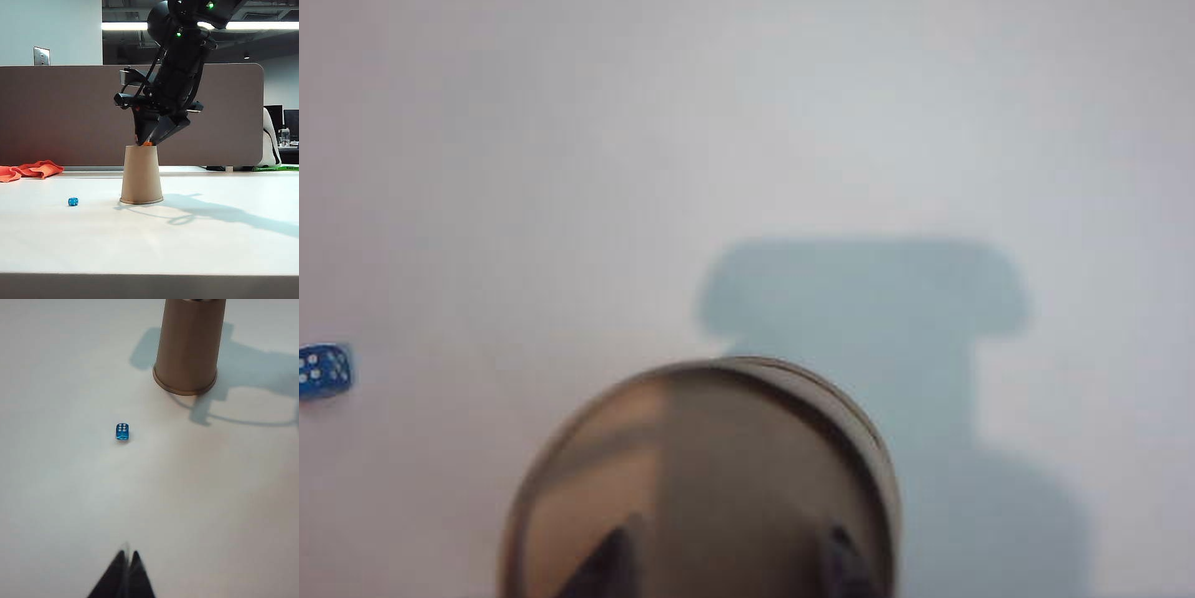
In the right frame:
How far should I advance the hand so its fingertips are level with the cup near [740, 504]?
0.6 centimetres ahead.

